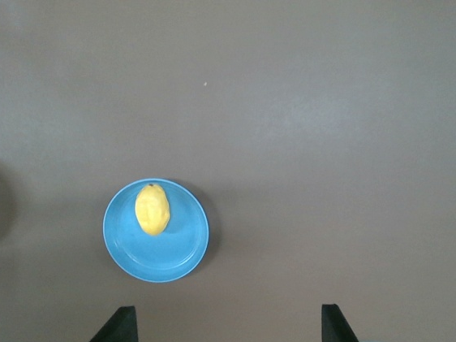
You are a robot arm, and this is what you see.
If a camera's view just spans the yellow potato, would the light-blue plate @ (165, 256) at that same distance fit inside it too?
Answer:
no
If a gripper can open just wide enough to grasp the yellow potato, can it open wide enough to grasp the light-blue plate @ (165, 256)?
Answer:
no
